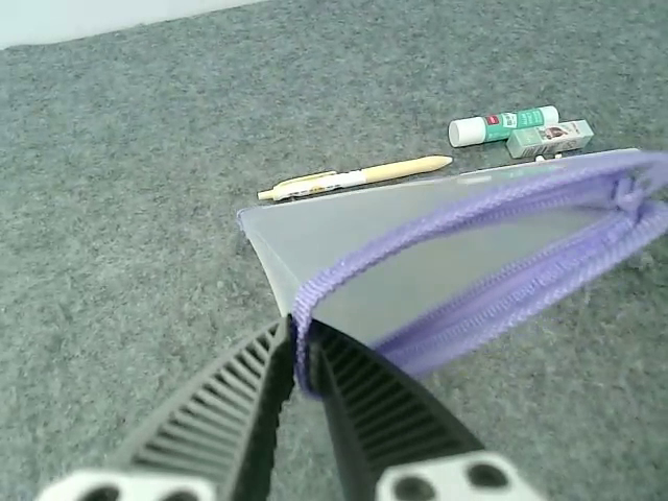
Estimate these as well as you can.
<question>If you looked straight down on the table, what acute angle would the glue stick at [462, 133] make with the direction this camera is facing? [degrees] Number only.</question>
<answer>79</answer>
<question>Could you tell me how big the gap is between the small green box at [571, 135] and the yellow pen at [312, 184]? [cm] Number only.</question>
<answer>4.4</answer>
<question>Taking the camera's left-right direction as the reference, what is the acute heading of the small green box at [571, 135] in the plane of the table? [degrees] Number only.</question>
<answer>11</answer>
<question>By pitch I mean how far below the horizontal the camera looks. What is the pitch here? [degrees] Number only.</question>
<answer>59</answer>
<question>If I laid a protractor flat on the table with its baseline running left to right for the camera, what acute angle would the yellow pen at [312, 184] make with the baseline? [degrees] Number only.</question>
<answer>14</answer>
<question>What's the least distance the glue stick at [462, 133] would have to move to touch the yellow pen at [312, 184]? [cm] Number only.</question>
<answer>1.2</answer>
